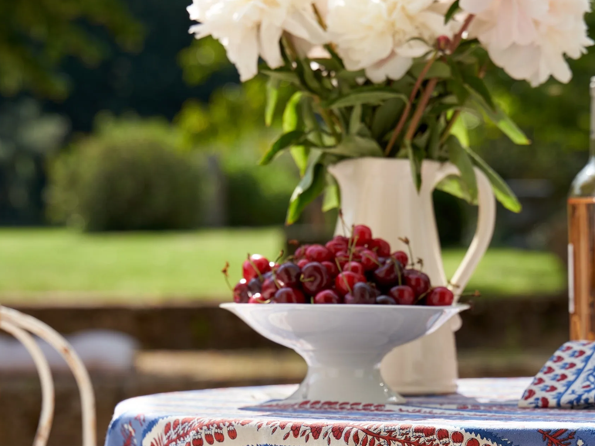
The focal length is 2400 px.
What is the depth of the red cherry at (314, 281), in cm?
208.5
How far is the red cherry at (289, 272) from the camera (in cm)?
208.9
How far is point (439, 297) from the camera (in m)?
2.10
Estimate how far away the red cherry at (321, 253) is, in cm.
210.5
